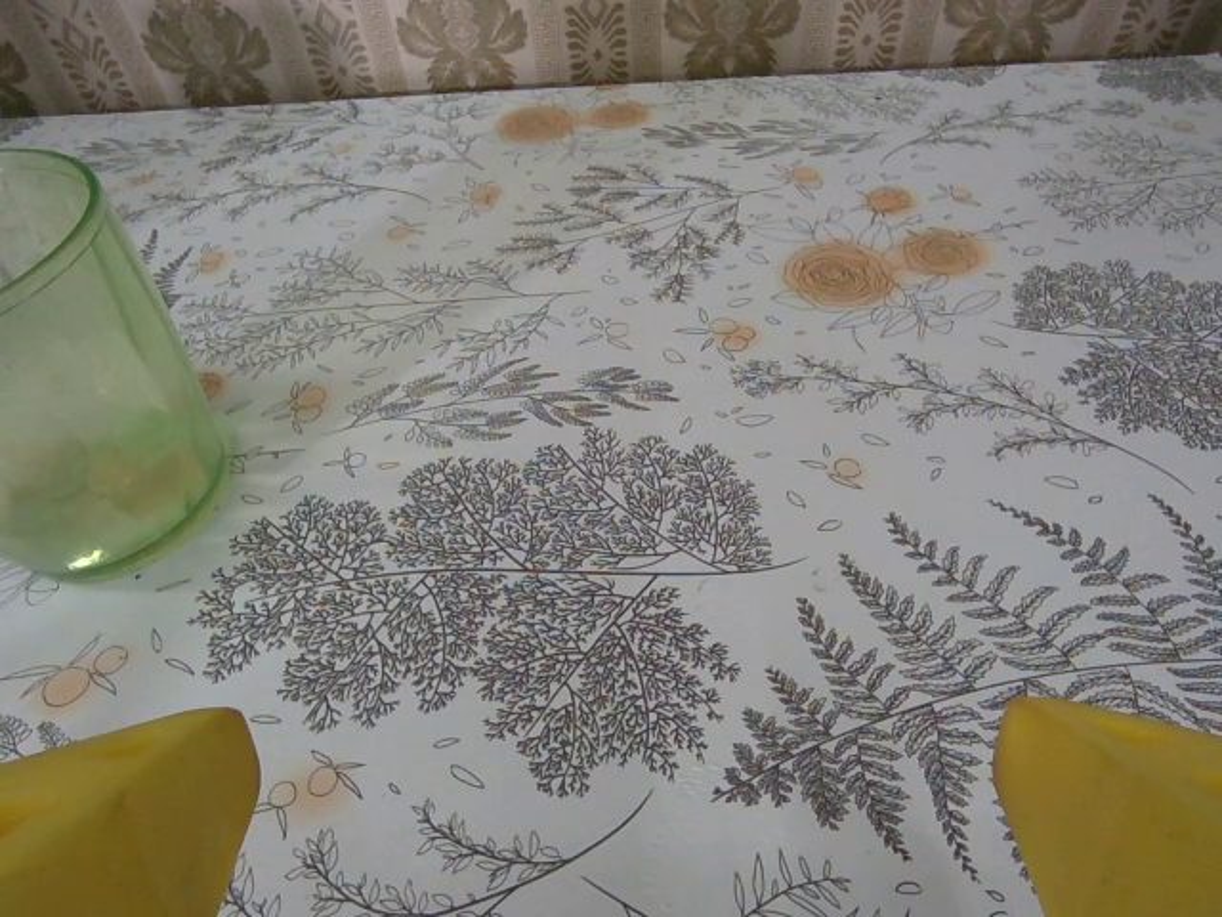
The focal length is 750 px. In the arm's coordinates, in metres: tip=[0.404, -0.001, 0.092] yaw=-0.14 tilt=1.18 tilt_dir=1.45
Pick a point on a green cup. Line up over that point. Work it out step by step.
Green cup: pixel (111, 449)
Spot straight below the gripper: (650, 891)
Gap right in the picture ≈ -0.125 m
Gap up in the picture ≈ 0.087 m
Picture right, in the arm's axes = (cos(yaw), sin(yaw)) = (cos(-0.14), sin(-0.14)) = (0.990, -0.140)
Picture up, in the arm's axes = (-sin(yaw), cos(yaw)) = (0.140, 0.990)
Move = gap right × picture right + gap up × picture up = -0.125 × (0.990, -0.140) + 0.087 × (0.140, 0.990) = (-0.112, 0.104) m
Target = tip + move = (0.404, -0.001) + (-0.112, 0.104) = (0.292, 0.103) m
Distance to move = √((-0.112)² + 0.104²) = 0.153 m
Lined up already (within 0.02 m)? 0.153 ≥ 0.02, so no
